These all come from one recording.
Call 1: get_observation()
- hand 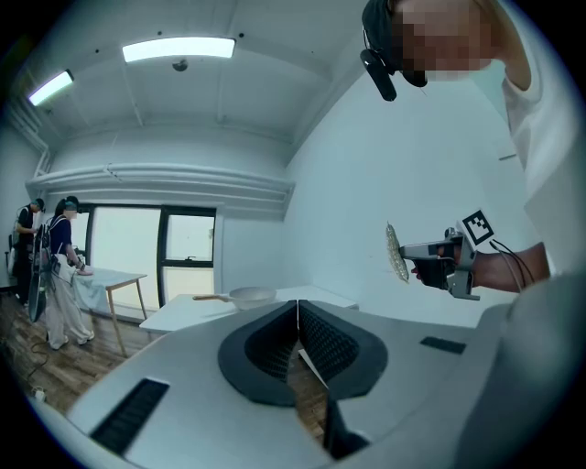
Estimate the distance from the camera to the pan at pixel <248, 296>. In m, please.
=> 0.92 metres
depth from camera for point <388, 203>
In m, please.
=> 0.67 metres
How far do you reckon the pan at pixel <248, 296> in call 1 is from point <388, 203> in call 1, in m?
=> 1.08 metres
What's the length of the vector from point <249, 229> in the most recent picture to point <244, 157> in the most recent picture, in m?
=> 1.16 metres
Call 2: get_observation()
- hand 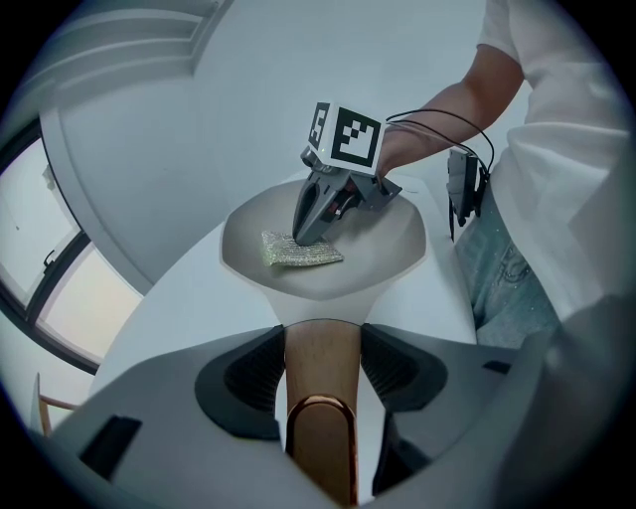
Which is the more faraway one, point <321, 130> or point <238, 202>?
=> Point <238, 202>
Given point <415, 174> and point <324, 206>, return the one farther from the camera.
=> Point <415, 174>
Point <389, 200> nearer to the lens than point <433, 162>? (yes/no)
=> Yes
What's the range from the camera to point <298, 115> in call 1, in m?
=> 1.95 metres
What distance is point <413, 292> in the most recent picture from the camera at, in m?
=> 0.21 metres
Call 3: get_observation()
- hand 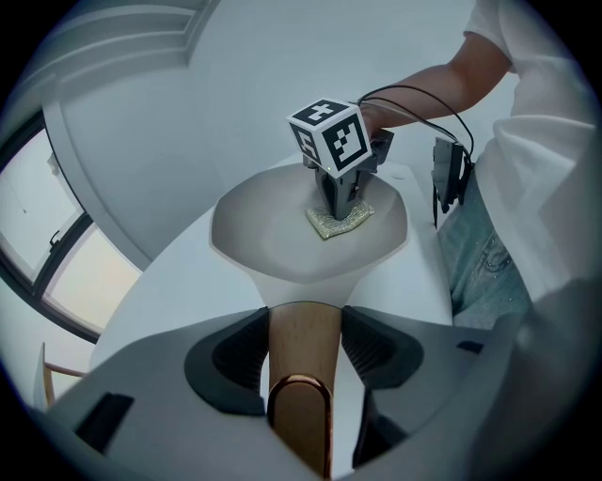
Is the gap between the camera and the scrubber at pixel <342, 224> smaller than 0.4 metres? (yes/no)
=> Yes
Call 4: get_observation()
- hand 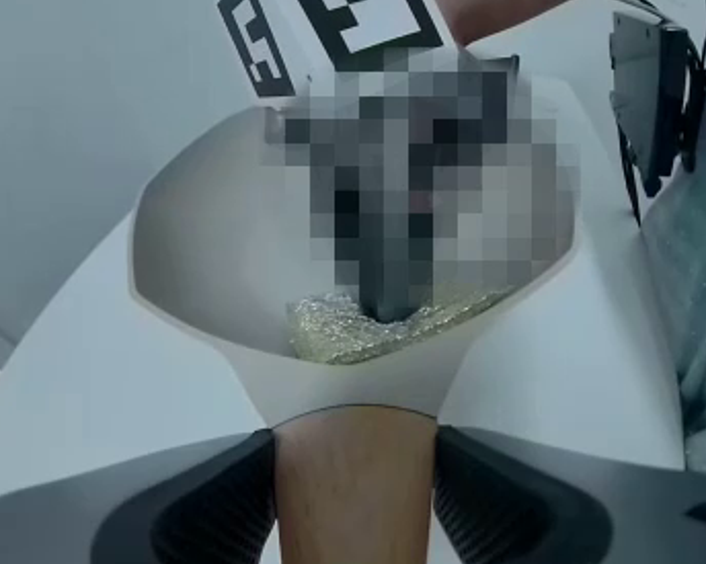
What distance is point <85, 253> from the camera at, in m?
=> 0.99 metres
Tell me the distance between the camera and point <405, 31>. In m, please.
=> 0.10 metres
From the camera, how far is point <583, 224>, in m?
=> 0.27 metres
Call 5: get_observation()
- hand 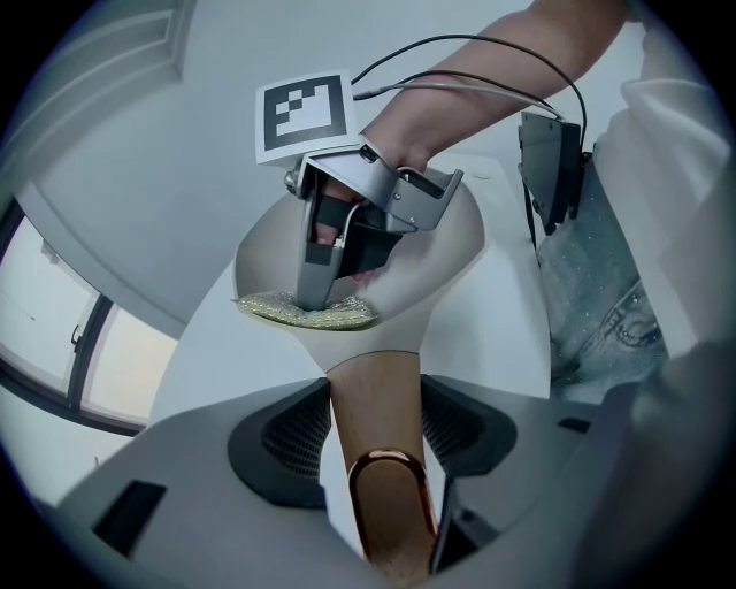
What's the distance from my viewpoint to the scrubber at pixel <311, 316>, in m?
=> 0.15 metres
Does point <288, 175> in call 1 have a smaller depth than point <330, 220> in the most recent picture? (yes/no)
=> No
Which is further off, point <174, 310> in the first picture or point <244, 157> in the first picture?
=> Point <244, 157> in the first picture
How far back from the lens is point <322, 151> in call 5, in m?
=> 0.08 metres
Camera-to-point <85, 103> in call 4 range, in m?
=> 0.82 metres
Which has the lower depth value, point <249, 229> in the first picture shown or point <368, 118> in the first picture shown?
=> Point <368, 118> in the first picture shown
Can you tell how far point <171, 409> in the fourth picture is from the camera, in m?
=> 0.21 metres
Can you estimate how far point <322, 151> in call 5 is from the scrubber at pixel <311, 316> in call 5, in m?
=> 0.13 metres
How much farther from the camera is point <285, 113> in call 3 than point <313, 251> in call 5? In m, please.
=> 0.50 metres
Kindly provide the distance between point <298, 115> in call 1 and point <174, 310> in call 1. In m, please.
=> 2.88 metres
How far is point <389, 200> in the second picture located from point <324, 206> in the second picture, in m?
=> 0.11 metres
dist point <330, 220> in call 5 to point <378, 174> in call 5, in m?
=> 0.05 metres
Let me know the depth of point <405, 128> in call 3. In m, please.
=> 0.46 metres
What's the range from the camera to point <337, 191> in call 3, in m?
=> 0.23 metres
